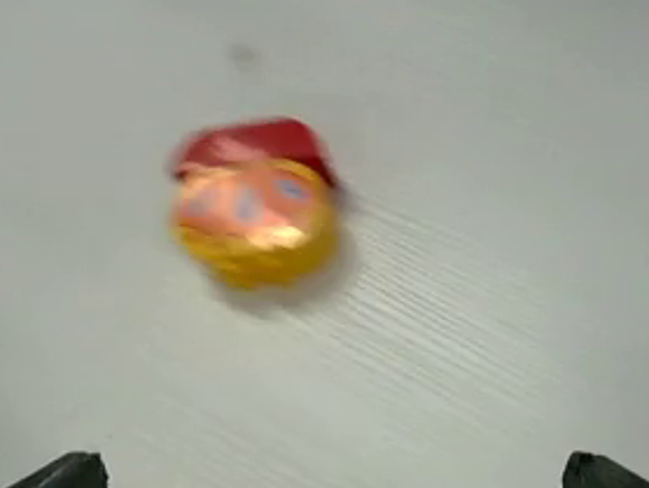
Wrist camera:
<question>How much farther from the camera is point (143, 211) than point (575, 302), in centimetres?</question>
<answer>6.0 cm</answer>
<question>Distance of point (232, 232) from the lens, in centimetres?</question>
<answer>35.9 cm</answer>
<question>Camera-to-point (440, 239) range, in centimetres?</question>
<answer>37.2 cm</answer>
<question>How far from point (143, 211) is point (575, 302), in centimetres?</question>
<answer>18.8 cm</answer>
